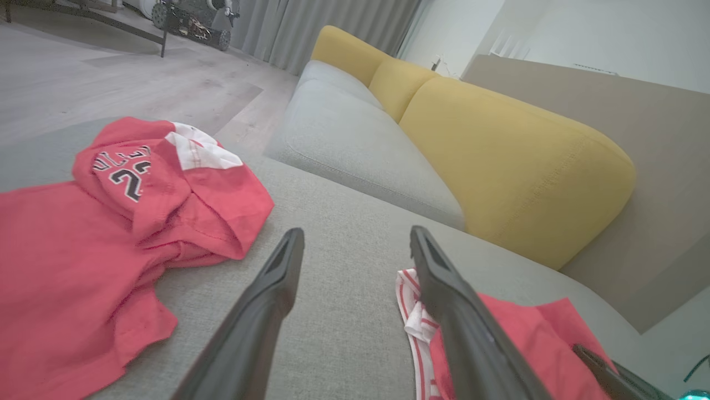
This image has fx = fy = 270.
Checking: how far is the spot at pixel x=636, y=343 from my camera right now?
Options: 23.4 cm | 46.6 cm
46.6 cm
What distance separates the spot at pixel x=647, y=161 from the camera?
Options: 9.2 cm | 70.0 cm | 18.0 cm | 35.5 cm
70.0 cm
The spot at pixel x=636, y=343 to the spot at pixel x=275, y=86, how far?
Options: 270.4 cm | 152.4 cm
270.4 cm
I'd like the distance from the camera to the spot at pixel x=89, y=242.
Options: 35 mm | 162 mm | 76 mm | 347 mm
162 mm
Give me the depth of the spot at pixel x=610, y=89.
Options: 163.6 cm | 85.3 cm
85.3 cm
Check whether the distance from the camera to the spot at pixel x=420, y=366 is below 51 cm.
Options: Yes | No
Yes
